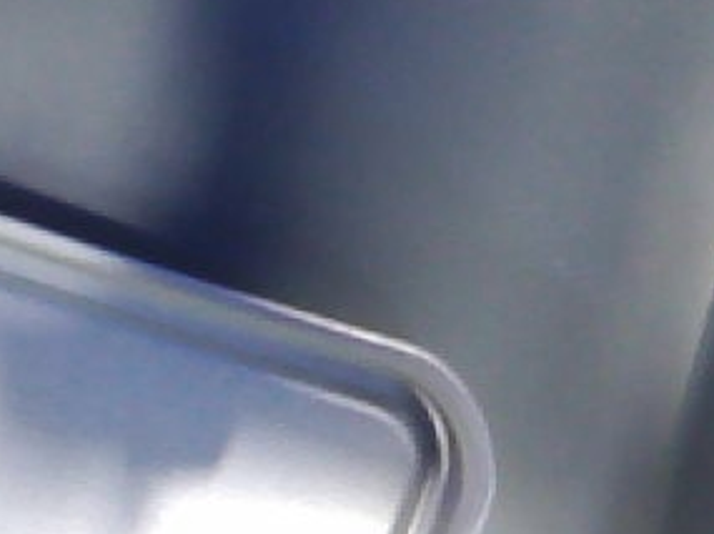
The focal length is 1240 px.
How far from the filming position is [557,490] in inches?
6.91

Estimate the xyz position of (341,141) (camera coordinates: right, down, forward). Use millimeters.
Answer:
(-2, -18, 175)

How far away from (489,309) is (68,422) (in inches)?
2.36

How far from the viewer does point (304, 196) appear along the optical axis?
0.572 ft

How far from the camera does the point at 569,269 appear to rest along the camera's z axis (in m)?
0.177

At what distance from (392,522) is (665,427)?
0.152ft

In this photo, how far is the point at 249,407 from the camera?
0.513 ft

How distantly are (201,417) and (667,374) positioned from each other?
68mm

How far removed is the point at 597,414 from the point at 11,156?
0.089 meters

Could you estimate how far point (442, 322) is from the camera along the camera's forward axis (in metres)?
0.175

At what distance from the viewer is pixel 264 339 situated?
15.7cm

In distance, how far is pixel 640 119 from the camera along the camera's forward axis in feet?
0.581

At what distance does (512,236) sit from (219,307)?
0.045 m

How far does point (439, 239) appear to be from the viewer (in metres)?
0.176

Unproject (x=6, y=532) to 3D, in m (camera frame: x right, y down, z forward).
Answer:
(-0.046, 0.035, 0.161)

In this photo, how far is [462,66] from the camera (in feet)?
0.579

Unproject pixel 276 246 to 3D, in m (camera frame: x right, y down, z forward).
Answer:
(-0.011, -0.003, 0.173)

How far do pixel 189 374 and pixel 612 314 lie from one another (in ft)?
0.202
